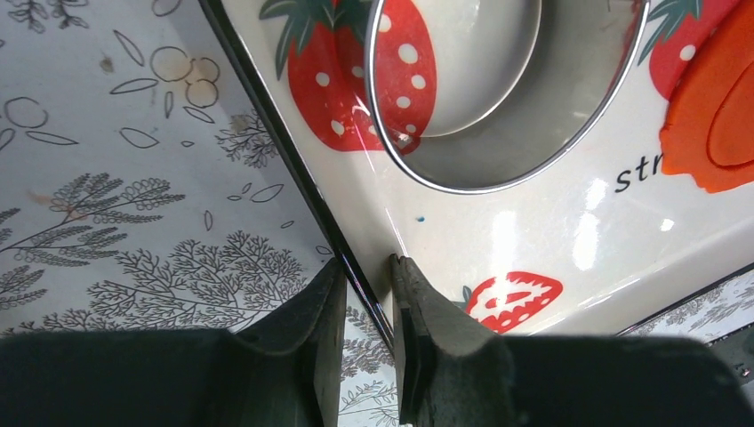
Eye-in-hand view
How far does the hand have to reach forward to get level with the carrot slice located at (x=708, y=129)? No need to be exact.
5 cm
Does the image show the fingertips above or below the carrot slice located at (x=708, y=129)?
Below
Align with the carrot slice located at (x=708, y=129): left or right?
Right
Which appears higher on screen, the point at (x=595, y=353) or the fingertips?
The fingertips
